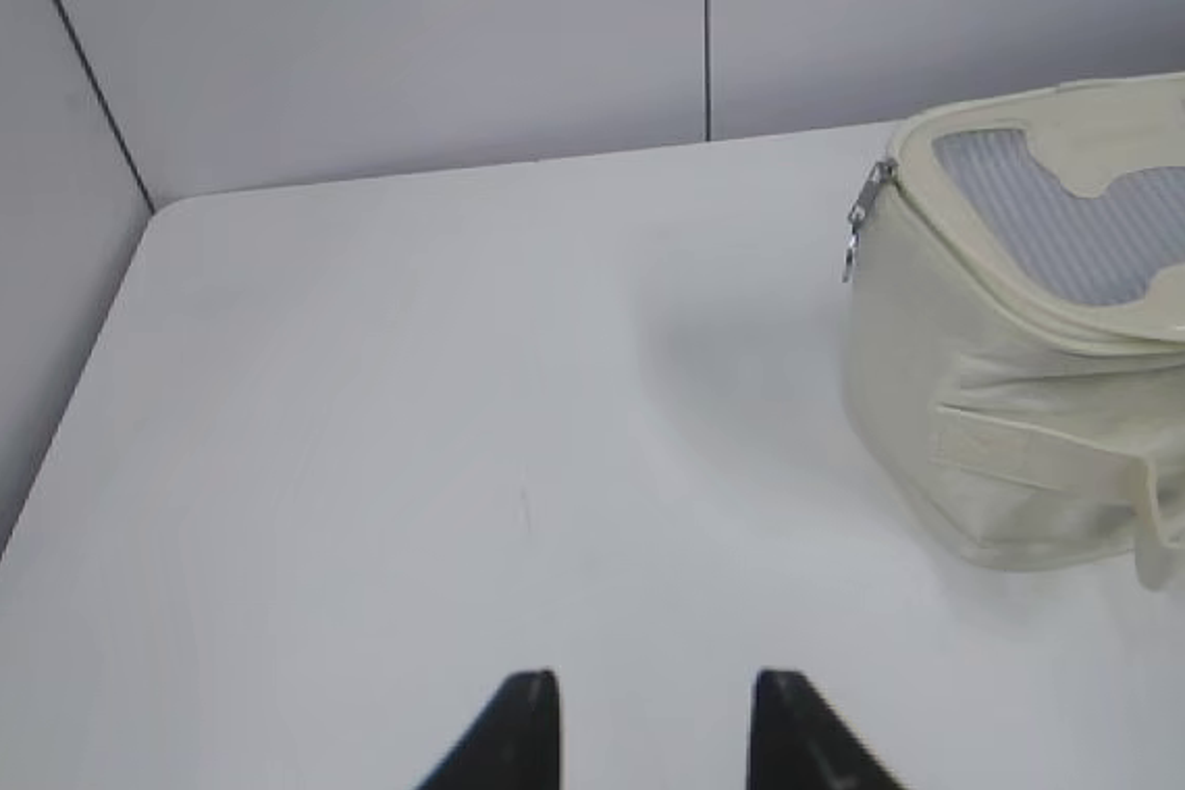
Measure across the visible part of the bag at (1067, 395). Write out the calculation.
True size ≈ 19.9 cm
Edge pixels: (1067, 84), (1067, 564)
Apparent size = 564 − 84 = 480 px
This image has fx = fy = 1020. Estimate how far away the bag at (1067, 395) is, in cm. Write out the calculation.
Depth = focal length × true size / apparent size = 1020 × 19.9 / 480 = 42.3 cm
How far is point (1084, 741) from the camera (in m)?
0.381
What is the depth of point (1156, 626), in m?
0.413
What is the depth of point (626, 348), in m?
0.556
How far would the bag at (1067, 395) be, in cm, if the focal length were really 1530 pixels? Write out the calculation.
Depth = focal length × true size / apparent size = 1530 × 19.9 / 480 = 63.4 cm
